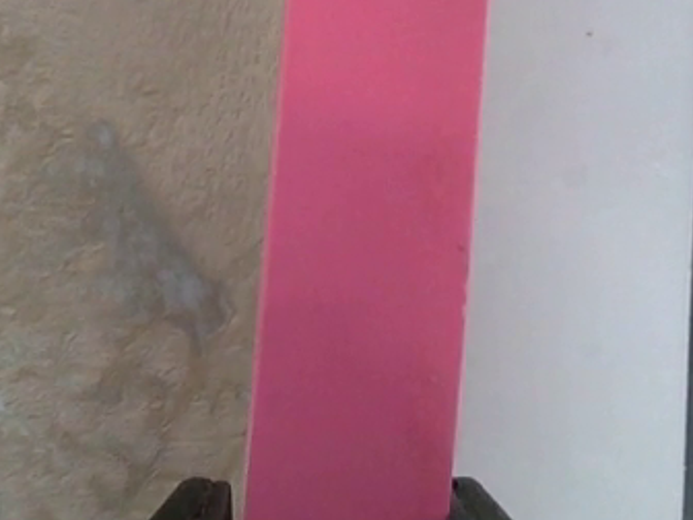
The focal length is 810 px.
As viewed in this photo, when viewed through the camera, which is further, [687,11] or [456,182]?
[687,11]

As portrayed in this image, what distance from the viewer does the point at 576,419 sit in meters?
0.124

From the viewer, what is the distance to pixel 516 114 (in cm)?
12.5

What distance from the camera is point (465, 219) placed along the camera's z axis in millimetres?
82

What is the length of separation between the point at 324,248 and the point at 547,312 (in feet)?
0.183

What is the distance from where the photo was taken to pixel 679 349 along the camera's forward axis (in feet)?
0.413

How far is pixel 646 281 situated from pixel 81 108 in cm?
8.9

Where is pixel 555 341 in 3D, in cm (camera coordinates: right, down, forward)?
(3.2, 1.2, 12.5)

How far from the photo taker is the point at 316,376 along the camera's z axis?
8.0 centimetres

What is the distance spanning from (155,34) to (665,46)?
0.080m

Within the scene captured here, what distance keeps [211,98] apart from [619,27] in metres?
0.065

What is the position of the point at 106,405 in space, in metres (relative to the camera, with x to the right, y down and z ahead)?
(-0.035, 0.021, 0.115)

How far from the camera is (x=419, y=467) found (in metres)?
0.080

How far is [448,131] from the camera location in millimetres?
82

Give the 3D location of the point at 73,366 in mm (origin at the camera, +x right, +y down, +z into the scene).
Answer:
(-39, 15, 114)

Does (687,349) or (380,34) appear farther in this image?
(687,349)

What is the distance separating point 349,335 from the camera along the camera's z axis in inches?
3.17

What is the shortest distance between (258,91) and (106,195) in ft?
0.089

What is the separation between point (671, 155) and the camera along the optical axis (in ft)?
0.420
